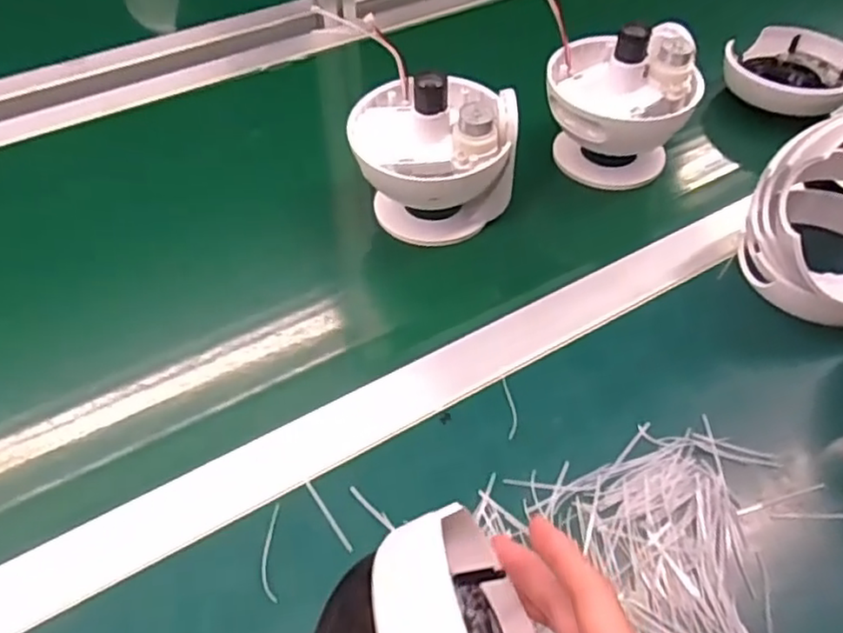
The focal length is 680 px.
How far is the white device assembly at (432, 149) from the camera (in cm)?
50.8
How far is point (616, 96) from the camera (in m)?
0.496
